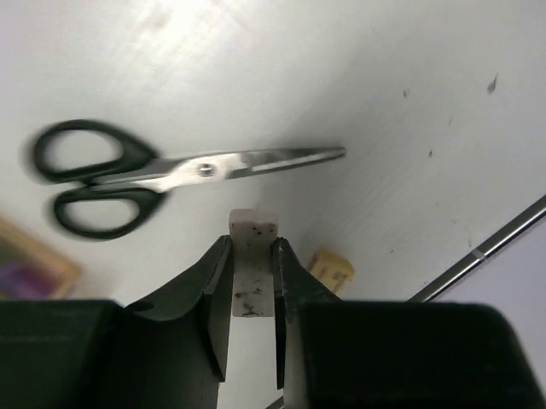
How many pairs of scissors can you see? There is one pair of scissors.
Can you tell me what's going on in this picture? A dark gripper holds a small, pale, worn block above a scuffed white surface, with black-handled scissors, a small yellowish piece and a metal rod nearby.
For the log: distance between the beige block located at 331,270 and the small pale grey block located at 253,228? about 70 mm
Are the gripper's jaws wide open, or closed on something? Closed on something
